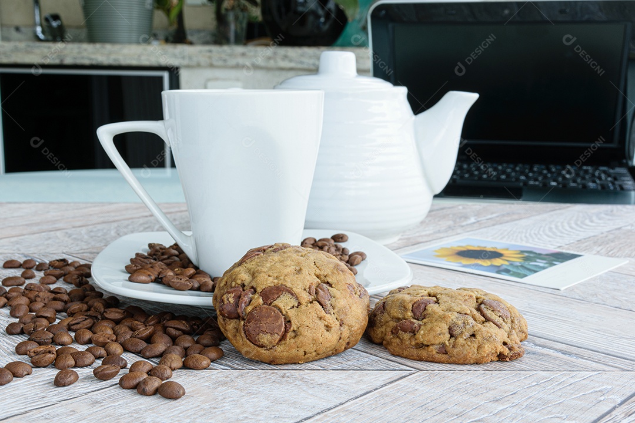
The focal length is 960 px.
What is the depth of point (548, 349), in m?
0.40
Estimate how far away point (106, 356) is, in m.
0.39
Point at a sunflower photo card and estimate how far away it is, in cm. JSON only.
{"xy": [514, 262], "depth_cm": 52.0}
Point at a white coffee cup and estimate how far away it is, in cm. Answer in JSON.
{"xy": [234, 167], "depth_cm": 45.2}
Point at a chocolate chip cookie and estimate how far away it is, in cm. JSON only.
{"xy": [447, 325], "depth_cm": 39.3}
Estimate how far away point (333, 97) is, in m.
0.56
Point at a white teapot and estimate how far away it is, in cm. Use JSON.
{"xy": [378, 150], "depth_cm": 56.0}
